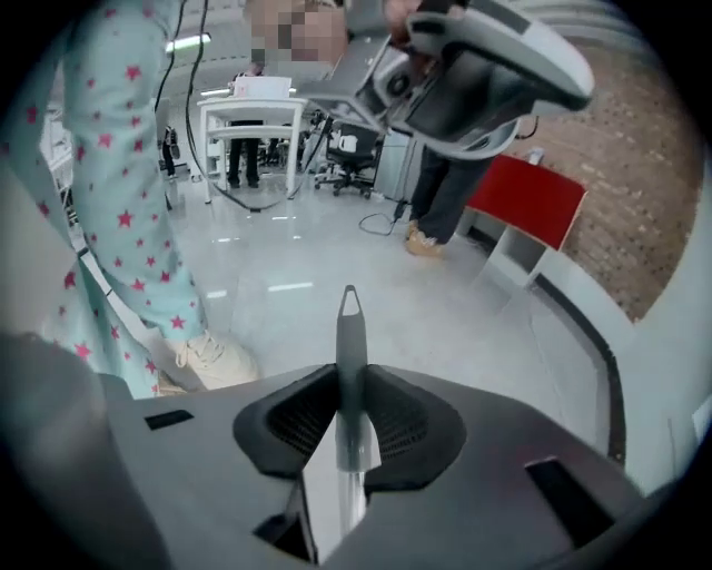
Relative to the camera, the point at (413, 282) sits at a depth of 67.6 cm.
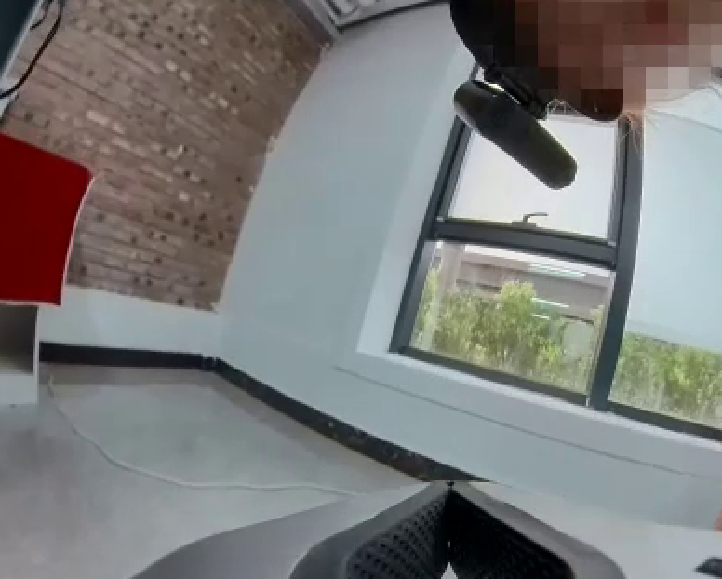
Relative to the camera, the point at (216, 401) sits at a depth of 125.9 cm.
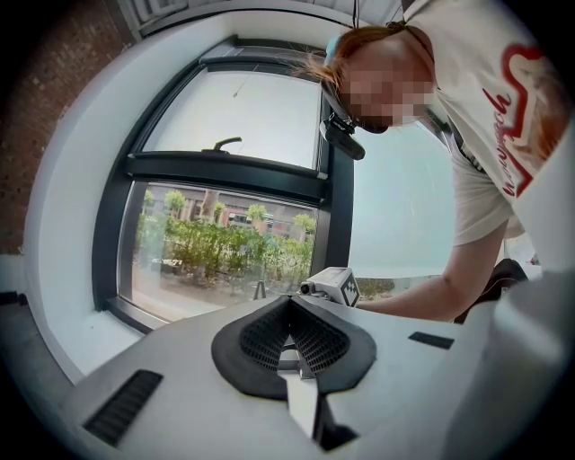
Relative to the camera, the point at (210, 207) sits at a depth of 46.1 cm.
